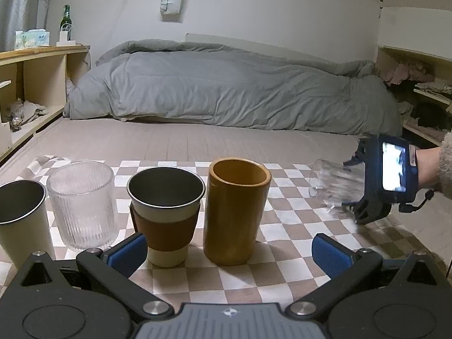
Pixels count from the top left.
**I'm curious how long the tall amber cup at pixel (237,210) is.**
13.4 cm.

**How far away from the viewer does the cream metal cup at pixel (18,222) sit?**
16.6 cm.

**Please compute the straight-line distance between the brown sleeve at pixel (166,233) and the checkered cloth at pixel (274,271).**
14.6 cm.

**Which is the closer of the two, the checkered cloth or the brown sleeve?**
The brown sleeve.

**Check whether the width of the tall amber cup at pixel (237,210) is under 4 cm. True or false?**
False.

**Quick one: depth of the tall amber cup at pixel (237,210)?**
26.5 cm.

